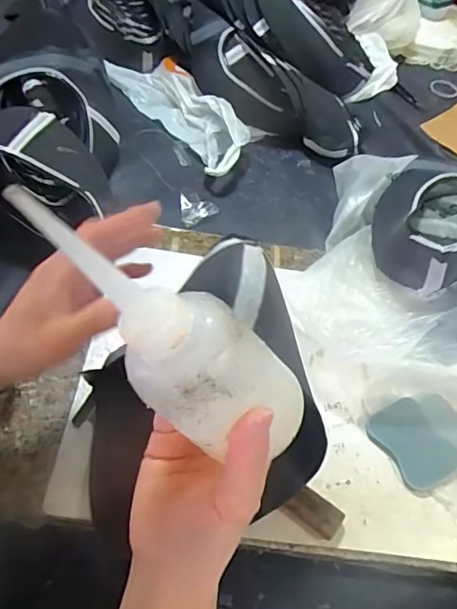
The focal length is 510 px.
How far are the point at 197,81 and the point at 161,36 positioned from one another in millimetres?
103

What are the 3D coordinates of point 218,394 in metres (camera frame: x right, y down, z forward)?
(-0.004, 0.039, 0.224)

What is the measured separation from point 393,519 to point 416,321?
6.92 inches

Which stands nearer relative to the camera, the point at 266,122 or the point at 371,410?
the point at 371,410

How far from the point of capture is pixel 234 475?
242 millimetres

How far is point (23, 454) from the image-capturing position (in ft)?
1.362

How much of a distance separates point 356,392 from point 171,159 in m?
0.404

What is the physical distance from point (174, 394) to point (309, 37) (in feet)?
2.141

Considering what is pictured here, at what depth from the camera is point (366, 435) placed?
46.3 cm

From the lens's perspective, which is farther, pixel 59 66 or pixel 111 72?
pixel 111 72

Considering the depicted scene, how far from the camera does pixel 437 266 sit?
45.5cm

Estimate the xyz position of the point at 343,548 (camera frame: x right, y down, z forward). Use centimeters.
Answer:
(9.0, 19.1, 40.4)

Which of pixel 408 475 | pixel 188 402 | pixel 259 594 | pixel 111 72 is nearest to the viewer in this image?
pixel 188 402

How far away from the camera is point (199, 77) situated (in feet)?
2.428

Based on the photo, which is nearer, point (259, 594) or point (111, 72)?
point (259, 594)

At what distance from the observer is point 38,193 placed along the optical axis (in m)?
0.532

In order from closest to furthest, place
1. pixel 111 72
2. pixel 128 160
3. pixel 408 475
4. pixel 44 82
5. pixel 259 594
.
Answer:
pixel 259 594, pixel 408 475, pixel 44 82, pixel 128 160, pixel 111 72

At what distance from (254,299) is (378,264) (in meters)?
0.254

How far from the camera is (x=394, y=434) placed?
462 mm

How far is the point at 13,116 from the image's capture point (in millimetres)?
567

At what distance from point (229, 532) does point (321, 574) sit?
0.195 m

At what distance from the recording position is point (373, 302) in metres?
0.517

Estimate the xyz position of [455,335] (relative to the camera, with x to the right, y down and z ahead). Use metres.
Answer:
(0.209, 0.029, 0.471)
